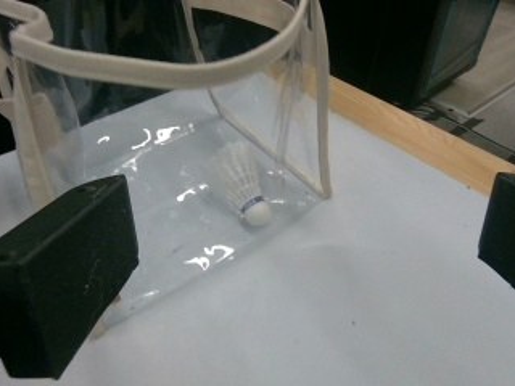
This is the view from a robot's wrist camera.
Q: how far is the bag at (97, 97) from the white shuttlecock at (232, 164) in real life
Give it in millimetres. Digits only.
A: 173
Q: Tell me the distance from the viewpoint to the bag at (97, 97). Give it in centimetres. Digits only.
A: 39.9
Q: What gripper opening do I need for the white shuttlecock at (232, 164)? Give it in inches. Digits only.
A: 1.8
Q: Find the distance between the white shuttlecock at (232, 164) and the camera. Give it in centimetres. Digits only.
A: 40.4
